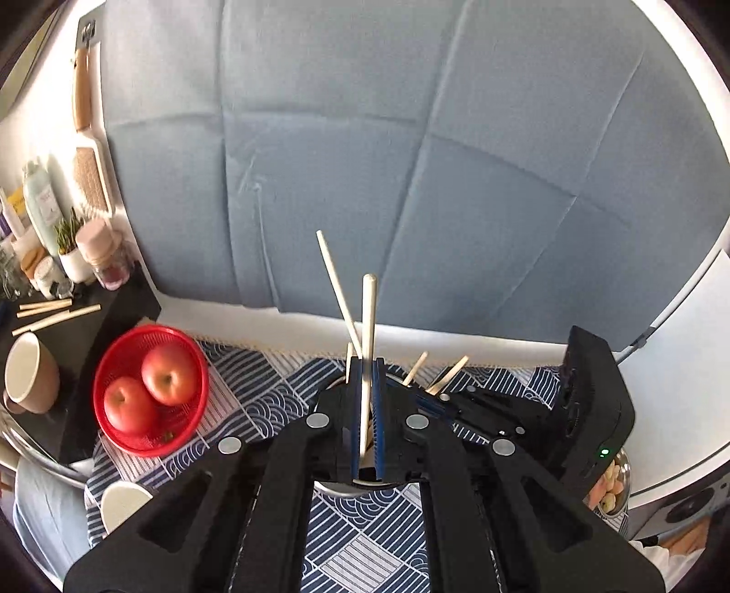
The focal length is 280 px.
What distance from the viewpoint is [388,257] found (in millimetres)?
343

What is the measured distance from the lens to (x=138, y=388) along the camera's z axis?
247 mm

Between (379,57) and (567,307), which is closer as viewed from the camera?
(379,57)

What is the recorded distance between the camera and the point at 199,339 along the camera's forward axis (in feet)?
1.227

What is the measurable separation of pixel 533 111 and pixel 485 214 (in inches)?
5.25

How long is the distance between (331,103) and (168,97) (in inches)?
6.95

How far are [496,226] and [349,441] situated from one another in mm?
306

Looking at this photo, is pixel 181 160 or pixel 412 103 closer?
pixel 412 103

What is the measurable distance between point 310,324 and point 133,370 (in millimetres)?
290

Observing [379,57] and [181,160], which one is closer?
[379,57]

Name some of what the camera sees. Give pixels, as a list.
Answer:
- thinner stick (338, 297)
- brown mug (28, 374)
- metal utensil cup (347, 491)
- pale wooden chopstick (368, 315)
- blue patterned cloth (356, 538)
- white cup (123, 502)

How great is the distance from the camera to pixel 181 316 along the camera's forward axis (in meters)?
0.410

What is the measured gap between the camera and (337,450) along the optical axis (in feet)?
0.222

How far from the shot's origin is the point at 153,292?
0.407 metres

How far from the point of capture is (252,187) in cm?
27.2

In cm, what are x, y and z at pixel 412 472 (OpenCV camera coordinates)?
(1.3, 4.6, 6.2)

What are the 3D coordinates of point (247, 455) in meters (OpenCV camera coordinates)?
(-0.031, 0.042, 0.061)

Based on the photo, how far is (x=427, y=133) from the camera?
0.224 metres
